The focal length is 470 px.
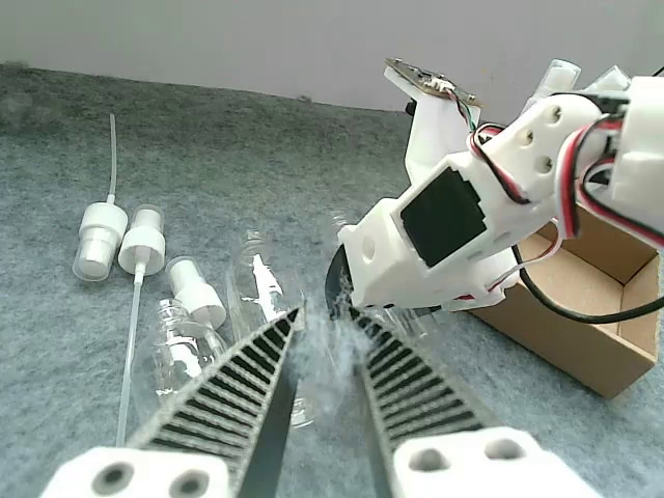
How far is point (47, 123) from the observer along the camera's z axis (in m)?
0.33

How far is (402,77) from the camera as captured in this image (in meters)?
0.22

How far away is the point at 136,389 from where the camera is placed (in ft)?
0.69

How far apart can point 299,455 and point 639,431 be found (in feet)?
0.69

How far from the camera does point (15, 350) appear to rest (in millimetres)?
209

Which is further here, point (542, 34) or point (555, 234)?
point (542, 34)

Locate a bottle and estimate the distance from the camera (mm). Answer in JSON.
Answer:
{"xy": [182, 348], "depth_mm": 232}

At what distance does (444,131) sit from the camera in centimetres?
20.9

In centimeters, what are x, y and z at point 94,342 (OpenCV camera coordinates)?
(-11.2, 4.5, 22.2)

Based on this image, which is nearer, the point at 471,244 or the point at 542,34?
the point at 471,244

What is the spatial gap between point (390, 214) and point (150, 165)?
0.707 feet

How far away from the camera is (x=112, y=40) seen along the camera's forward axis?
38.7 cm

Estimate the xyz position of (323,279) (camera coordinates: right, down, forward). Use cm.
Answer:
(-0.6, 2.0, 29.7)

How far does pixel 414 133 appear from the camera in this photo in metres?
0.21

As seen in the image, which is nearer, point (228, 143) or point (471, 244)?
point (471, 244)

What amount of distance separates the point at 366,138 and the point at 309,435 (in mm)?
309

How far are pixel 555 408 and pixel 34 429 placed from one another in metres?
0.26

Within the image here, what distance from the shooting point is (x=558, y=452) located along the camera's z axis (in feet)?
0.82
